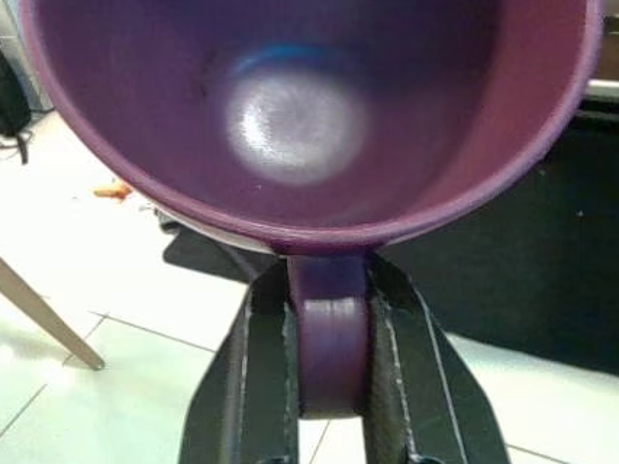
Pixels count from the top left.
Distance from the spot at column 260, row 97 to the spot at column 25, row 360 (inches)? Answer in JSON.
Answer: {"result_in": 45}
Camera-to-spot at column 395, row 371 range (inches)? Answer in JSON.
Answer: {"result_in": 3}
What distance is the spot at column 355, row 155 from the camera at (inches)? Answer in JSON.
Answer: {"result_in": 6}
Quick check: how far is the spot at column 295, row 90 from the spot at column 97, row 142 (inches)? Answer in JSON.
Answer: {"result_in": 3}
